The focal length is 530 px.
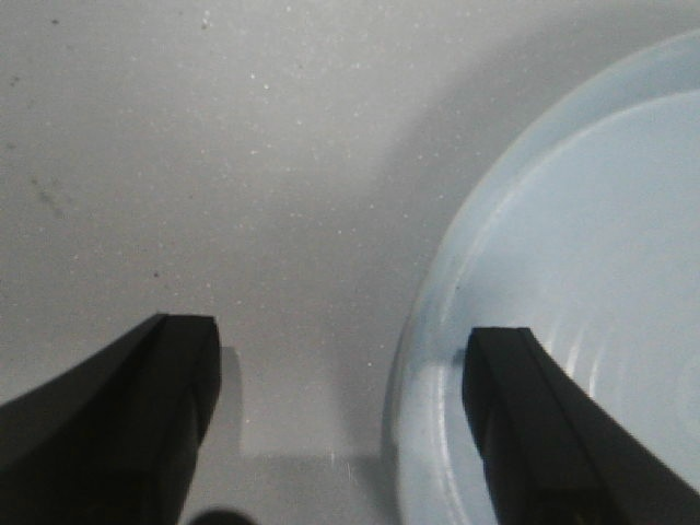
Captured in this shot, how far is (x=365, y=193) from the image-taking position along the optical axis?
137 millimetres

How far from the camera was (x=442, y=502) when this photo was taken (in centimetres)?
14.4

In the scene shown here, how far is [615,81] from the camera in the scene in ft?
0.458

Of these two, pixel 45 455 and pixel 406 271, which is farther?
pixel 406 271

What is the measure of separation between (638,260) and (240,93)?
112mm

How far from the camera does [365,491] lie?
0.468 ft

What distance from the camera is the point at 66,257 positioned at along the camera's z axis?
134 mm

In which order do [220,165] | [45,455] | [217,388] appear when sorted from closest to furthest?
1. [45,455]
2. [217,388]
3. [220,165]

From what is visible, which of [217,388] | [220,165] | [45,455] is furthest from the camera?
[220,165]

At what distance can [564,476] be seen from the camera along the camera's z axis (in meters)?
0.072

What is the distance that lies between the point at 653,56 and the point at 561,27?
0.025 m

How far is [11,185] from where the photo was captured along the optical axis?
0.132 meters

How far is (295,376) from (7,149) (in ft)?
0.296

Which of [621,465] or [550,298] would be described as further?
[550,298]

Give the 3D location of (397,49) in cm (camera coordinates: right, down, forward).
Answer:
(1.2, -4.7, 13.6)

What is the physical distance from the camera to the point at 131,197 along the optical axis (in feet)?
0.439

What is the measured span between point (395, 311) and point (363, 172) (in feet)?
0.121

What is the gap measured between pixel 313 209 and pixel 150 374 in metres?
0.060

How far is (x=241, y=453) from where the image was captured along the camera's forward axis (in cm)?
14.0

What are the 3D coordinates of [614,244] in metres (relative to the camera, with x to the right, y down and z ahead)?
(0.069, 0.002, 0.142)

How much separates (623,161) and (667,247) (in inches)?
1.02

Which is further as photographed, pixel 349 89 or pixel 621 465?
pixel 349 89

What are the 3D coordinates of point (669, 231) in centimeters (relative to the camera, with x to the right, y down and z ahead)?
(8.4, -0.2, 14.3)
